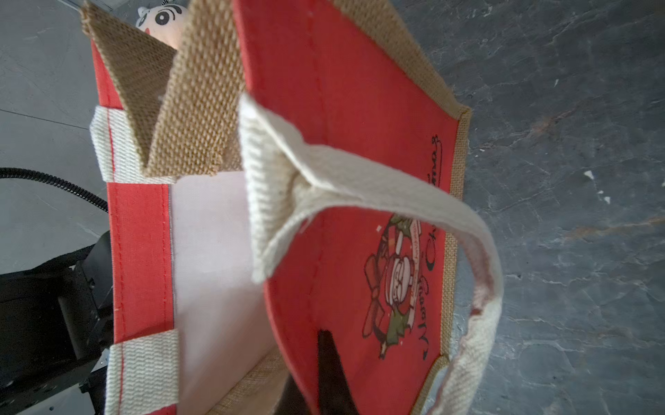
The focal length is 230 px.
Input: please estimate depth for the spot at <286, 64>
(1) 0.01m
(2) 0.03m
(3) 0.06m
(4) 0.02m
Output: (3) 0.06m
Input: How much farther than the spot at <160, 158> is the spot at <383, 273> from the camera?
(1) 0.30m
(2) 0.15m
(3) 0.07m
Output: (3) 0.07m
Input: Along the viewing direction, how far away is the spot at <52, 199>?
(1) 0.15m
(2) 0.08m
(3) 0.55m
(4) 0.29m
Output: (3) 0.55m
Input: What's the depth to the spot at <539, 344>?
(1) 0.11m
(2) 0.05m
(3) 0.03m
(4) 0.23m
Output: (4) 0.23m
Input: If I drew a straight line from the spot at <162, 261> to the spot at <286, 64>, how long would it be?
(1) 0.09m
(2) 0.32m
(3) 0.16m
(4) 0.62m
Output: (3) 0.16m
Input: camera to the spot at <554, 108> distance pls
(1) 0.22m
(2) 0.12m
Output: (1) 0.22m
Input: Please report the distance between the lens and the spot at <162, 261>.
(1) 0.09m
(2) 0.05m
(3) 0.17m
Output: (3) 0.17m
